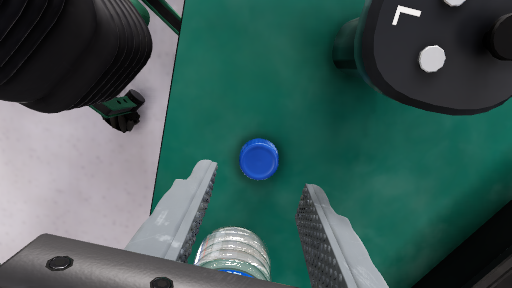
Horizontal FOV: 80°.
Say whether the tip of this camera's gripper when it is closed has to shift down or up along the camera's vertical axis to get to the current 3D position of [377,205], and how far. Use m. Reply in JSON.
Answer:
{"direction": "down", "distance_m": 0.023}

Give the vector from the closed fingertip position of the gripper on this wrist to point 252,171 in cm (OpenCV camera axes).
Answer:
(-0.3, -0.7, 5.4)

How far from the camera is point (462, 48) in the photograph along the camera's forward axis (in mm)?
117

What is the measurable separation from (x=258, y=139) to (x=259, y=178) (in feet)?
0.100

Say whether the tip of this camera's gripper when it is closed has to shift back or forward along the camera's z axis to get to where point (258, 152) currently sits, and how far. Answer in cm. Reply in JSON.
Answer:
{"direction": "forward", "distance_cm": 5.1}

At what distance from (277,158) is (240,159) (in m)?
0.028

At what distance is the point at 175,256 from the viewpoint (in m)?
0.090

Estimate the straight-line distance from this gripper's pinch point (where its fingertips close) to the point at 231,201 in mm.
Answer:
80

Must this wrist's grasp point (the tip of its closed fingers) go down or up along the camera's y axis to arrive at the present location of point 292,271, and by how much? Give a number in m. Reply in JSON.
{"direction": "down", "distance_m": 0.085}

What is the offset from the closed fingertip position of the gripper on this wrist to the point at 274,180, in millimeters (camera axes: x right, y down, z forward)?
(14, 2, 69)

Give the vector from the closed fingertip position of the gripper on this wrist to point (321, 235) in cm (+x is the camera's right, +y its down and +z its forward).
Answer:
(2.7, 1.1, -5.3)

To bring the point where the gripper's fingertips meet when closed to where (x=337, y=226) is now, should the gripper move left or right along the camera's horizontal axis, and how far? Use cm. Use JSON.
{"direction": "right", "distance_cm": 3.5}

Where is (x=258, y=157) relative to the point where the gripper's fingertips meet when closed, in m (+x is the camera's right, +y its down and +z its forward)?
(0.001, -0.018, 0.052)

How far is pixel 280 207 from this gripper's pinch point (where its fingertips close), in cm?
8.2

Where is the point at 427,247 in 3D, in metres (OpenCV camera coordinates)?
(0.148, 0.090, 0.266)

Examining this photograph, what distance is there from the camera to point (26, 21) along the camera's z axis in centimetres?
41.0

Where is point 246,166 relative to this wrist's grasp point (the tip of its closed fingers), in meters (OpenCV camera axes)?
(-0.008, -0.011, 0.053)

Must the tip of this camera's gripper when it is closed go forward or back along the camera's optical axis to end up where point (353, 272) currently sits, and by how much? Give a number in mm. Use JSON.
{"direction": "back", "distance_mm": 81}

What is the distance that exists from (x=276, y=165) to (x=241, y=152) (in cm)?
2.9

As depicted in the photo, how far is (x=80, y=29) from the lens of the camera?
48.5 centimetres
